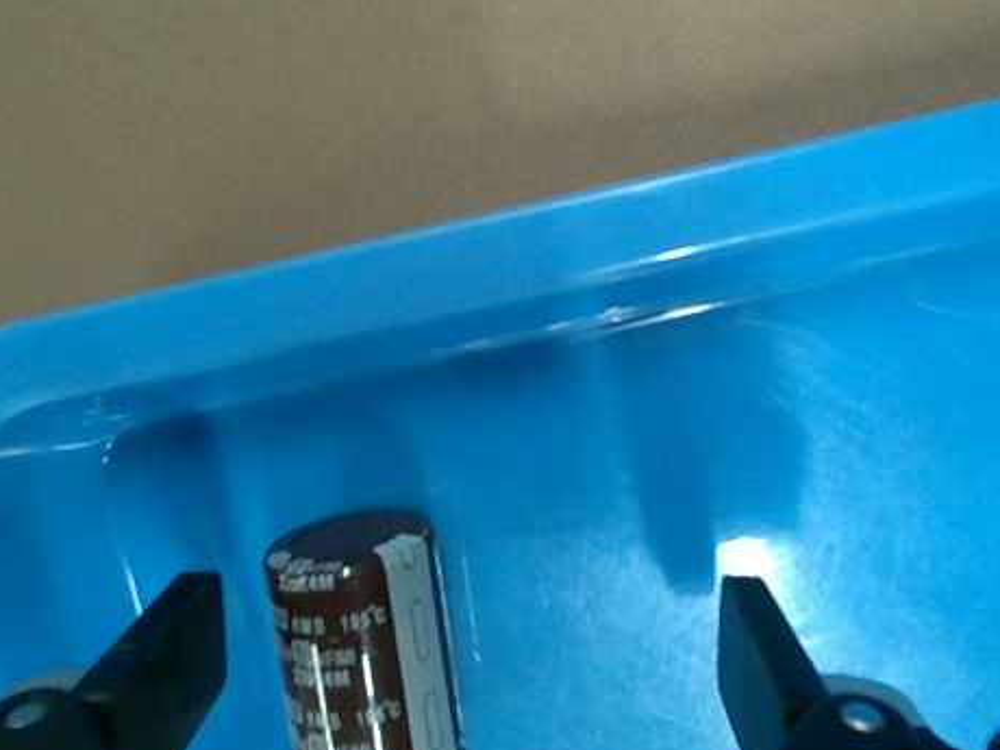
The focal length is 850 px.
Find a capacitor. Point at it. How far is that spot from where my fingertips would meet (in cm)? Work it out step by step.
Where the fingertips would meet: pixel (471, 623), depth ≈ 16.4 cm
Capacitor: pixel (355, 579), depth ≈ 13.5 cm
Forward = object depth − fingertip depth = 13.5 − 16.4 = -2.9 cm
Right of the fingertips ≈ -1.7 cm
Down from the fingertips ≈ -1.8 cm
Distance = √(forward² + right² + down²) = √((-2.9)² + (-1.7)² + (-1.8)²) = 3.8 cm
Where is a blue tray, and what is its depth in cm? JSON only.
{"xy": [881, 370], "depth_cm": 15.6}
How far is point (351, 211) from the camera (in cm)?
16.0
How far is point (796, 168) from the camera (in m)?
0.125
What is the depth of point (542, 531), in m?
0.162
